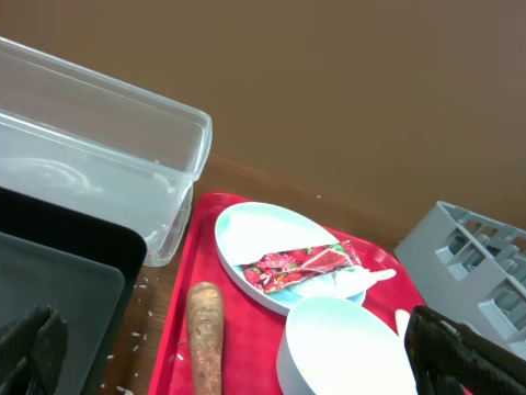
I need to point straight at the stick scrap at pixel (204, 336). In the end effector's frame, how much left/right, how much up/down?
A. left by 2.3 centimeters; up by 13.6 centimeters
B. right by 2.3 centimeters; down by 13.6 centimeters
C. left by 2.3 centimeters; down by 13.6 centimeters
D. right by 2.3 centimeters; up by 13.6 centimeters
C
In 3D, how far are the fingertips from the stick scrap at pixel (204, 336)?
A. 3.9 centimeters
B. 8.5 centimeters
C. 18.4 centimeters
C
